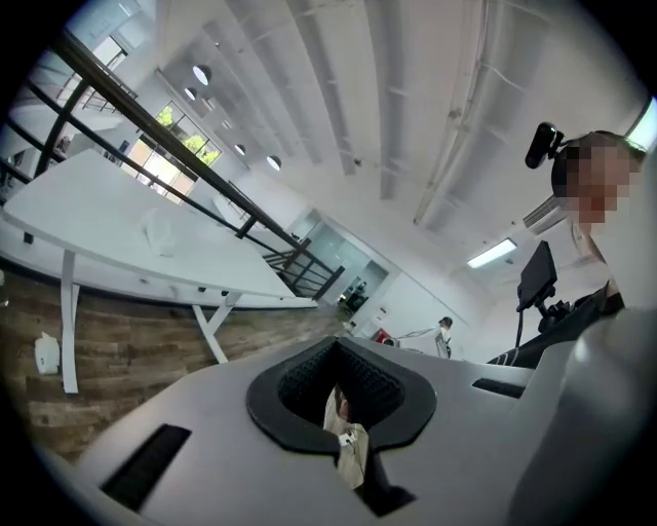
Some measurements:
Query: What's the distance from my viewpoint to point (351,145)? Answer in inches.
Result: Approx. 148.0 inches
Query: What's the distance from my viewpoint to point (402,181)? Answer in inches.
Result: Approx. 137.7 inches
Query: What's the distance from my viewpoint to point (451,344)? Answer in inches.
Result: Approx. 121.5 inches
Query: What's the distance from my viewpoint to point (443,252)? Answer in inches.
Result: Approx. 148.3 inches
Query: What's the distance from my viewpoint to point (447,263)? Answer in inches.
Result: Approx. 144.3 inches
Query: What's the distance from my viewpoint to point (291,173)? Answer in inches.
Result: Approx. 231.2 inches
